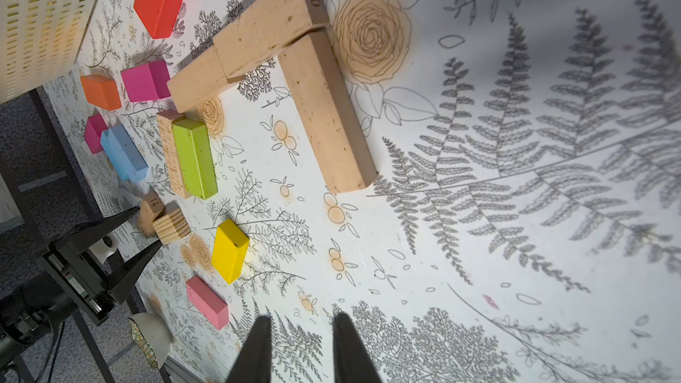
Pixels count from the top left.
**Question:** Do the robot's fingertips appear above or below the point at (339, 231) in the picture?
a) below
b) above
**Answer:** a) below

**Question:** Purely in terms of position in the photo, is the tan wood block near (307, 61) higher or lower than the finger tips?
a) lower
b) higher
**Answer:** b) higher

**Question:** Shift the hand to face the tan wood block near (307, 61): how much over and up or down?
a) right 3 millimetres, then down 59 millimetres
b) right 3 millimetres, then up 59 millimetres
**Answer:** b) right 3 millimetres, then up 59 millimetres

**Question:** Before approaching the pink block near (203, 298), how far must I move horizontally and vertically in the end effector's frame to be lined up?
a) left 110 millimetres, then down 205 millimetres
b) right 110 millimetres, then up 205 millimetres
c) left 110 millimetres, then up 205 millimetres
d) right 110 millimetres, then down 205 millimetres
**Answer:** a) left 110 millimetres, then down 205 millimetres

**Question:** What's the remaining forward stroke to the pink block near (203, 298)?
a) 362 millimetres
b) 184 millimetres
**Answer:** b) 184 millimetres

